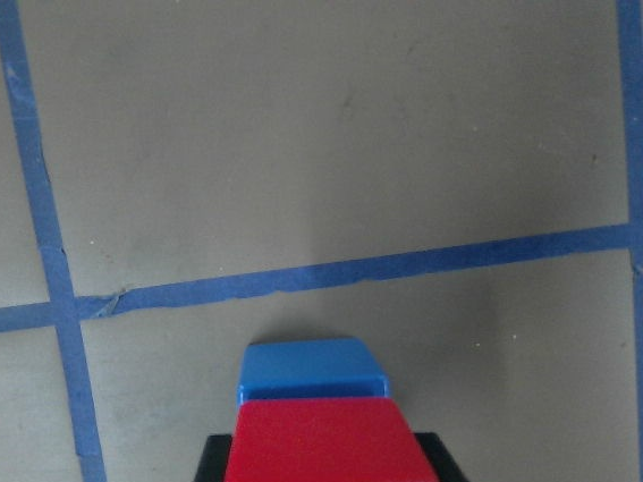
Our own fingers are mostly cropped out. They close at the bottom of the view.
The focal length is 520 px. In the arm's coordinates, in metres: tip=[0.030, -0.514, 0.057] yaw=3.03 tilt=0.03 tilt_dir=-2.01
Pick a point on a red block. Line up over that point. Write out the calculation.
Red block: pixel (326, 465)
Going straight down, the gripper lands at: (322, 465)
Error right in the picture ≈ -0.002 m
Error up in the picture ≈ 0.016 m
Picture right, in the arm's axes = (cos(yaw), sin(yaw)) = (cos(3.03), sin(3.03)) = (-0.994, 0.111)
Picture up, in the arm's axes = (-sin(yaw), cos(yaw)) = (-0.111, -0.994)
Move = error right · picture right + error up · picture up = -0.002 · (-0.994, 0.111) + 0.016 · (-0.111, -0.994) = (0.000, -0.016) m
New position = tip + move = (0.030, -0.514) + (0.000, -0.016) = (0.030, -0.530) m
Distance to move = √(0.000² + (-0.016)²) = 0.016 m
Lined up before moving (within 0.02 m)? 0.016 < 0.02, so yes
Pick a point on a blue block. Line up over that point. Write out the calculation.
Blue block: pixel (312, 369)
Going straight down, the gripper lands at: (322, 465)
Error right in the picture ≈ -0.002 m
Error up in the picture ≈ 0.024 m
Picture right, in the arm's axes = (cos(yaw), sin(yaw)) = (cos(3.03), sin(3.03)) = (-0.994, 0.111)
Picture up, in the arm's axes = (-sin(yaw), cos(yaw)) = (-0.111, -0.994)
Move = error right · picture right + error up · picture up = -0.002 · (-0.994, 0.111) + 0.024 · (-0.111, -0.994) = (-0.001, -0.024) m
New position = tip + move = (0.030, -0.514) + (-0.001, -0.024) = (0.029, -0.538) m
Distance to move = √((-0.001)² + (-0.024)²) = 0.024 m
Lined up before moving (within 0.02 m)? 0.024 ≥ 0.02, so no
